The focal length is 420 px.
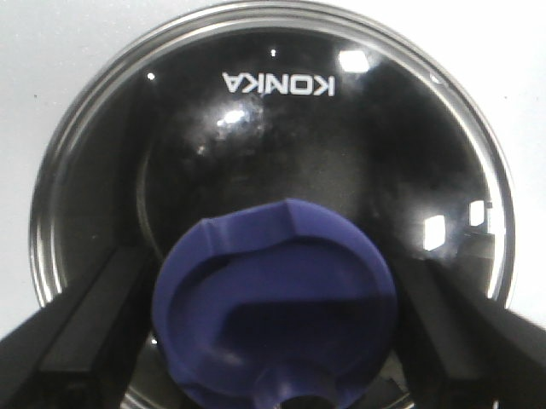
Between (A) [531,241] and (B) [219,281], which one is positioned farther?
(A) [531,241]

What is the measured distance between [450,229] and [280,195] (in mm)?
61

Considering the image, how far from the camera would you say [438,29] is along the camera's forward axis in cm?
22.4

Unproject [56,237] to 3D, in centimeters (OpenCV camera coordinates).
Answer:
(-7.8, 1.9, 15.2)

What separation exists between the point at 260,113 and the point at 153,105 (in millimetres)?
40

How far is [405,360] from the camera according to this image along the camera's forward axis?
0.093 m

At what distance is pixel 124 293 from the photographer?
0.289ft

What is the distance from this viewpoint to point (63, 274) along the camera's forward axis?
15.4 centimetres

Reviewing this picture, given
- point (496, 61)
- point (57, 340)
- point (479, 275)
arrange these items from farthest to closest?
point (496, 61) → point (479, 275) → point (57, 340)

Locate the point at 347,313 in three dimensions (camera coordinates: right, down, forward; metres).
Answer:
(0.017, 0.029, 0.094)

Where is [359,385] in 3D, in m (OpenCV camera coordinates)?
(0.020, 0.046, 0.097)

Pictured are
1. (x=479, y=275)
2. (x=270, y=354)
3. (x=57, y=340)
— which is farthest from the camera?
(x=479, y=275)

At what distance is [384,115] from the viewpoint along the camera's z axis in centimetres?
14.6

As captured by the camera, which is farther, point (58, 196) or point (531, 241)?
point (531, 241)

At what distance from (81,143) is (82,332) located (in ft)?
0.293

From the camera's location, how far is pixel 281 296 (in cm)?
9.3

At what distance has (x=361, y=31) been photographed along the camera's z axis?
14.2cm

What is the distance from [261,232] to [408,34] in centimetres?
17.8

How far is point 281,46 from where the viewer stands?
14.2cm

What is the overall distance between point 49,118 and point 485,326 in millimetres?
232

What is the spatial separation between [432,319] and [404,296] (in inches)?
0.41

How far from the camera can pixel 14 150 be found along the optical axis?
23.5 cm
